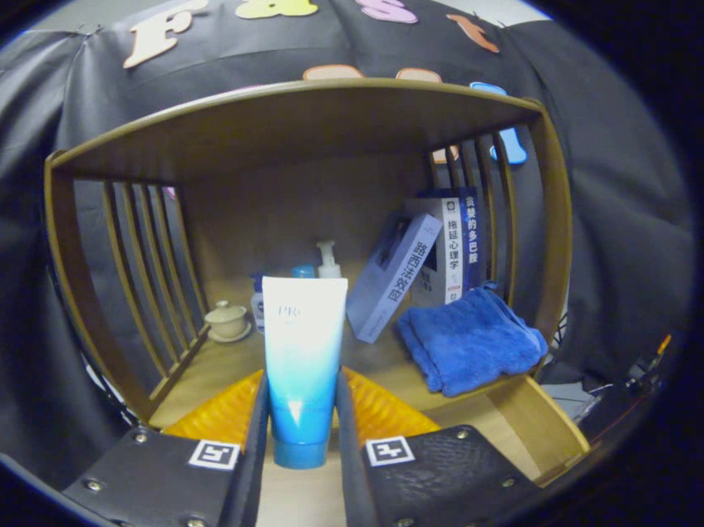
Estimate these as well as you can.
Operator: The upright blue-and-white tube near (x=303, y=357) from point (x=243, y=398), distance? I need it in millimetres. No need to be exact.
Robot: 36 mm
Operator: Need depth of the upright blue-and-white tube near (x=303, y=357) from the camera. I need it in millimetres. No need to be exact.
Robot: 119 mm
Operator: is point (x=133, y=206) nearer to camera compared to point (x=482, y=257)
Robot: yep
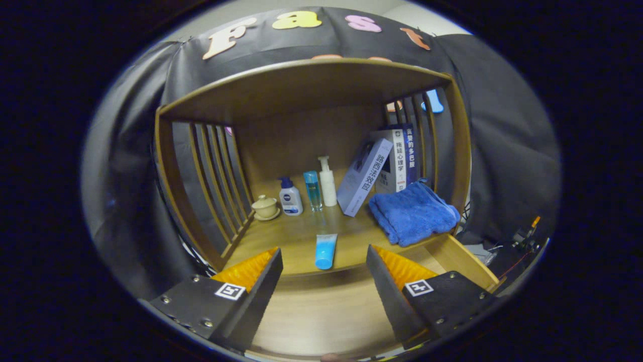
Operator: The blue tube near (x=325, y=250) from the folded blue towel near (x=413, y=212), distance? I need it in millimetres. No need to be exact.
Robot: 193 mm
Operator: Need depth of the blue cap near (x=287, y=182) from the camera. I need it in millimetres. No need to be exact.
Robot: 467 mm
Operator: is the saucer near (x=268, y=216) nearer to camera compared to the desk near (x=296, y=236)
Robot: nope
